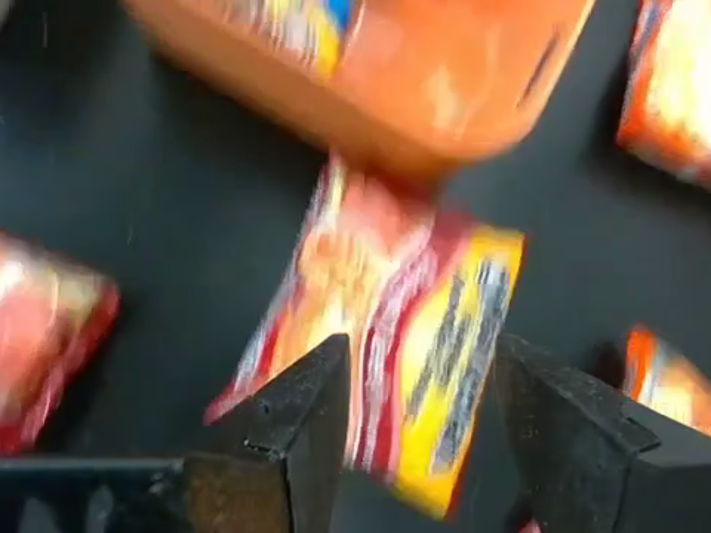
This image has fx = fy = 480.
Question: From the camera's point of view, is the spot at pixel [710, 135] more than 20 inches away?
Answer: no

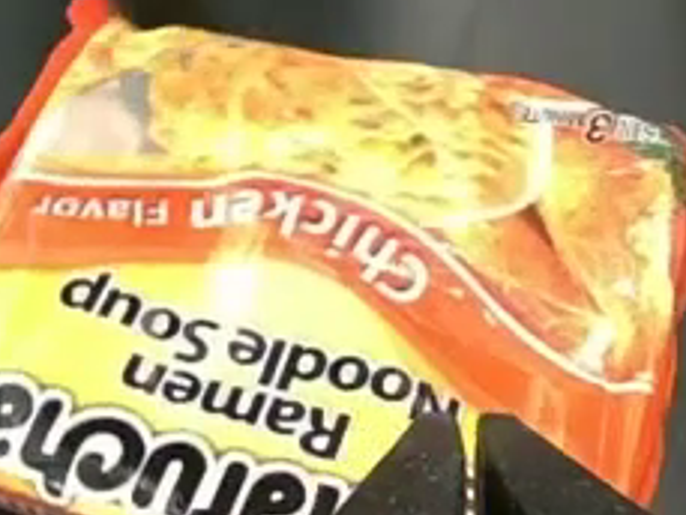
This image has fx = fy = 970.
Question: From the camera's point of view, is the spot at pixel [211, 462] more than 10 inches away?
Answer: no

